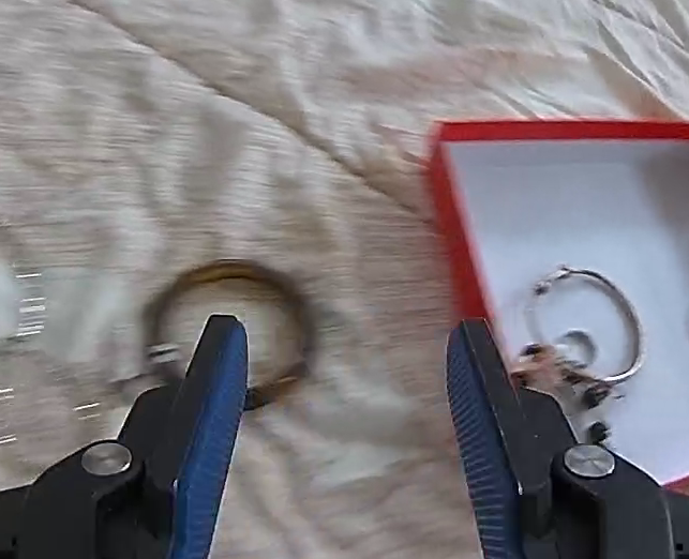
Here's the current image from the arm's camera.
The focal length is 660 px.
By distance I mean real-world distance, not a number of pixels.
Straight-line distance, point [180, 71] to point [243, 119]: 5.9 centimetres.
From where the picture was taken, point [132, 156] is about 34.0 centimetres away.
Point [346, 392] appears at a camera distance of 28.7 centimetres.
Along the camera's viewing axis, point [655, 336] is 33.0 centimetres out.
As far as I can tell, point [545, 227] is 35.7 centimetres from the camera.
